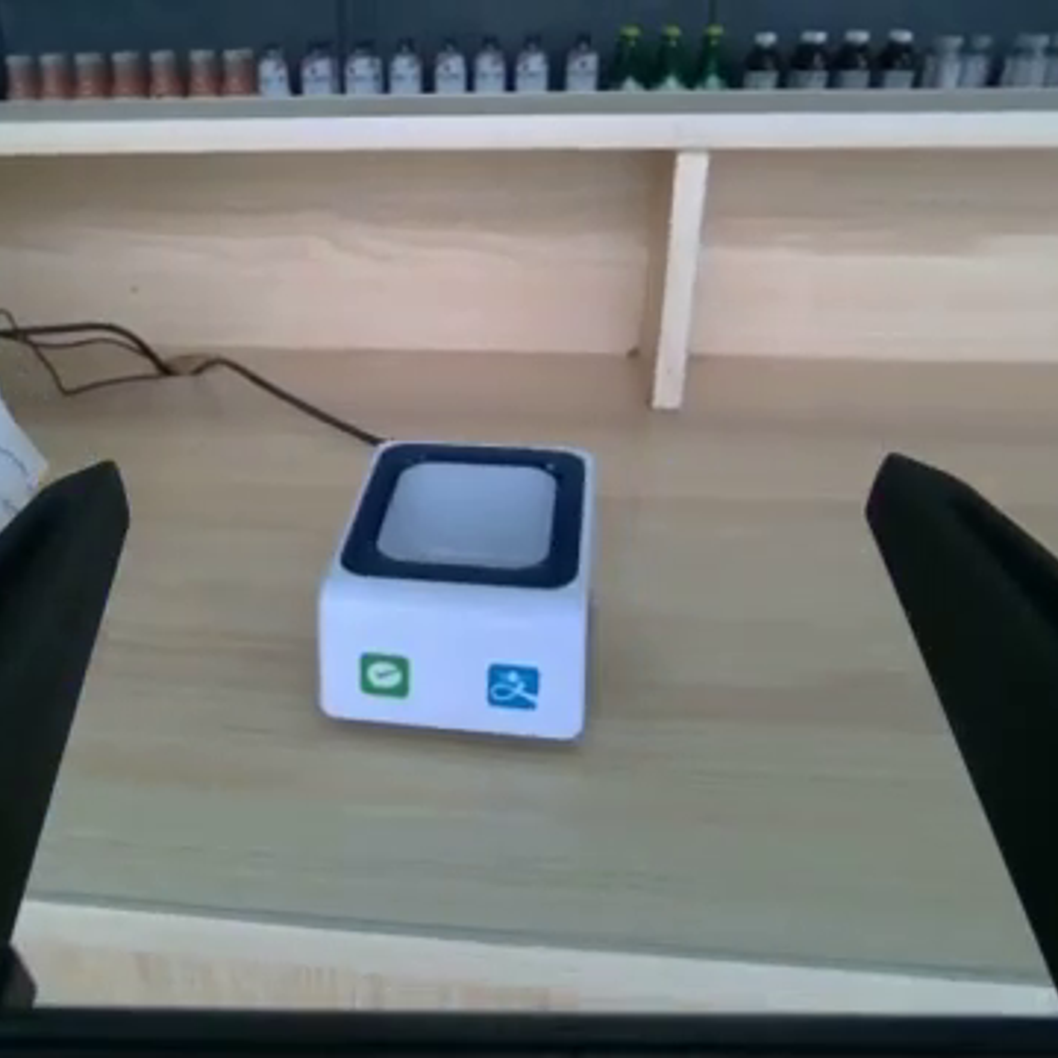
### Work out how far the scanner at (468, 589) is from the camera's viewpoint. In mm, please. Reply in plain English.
The depth is 331 mm.

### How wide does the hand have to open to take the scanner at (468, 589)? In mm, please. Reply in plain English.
90 mm wide.

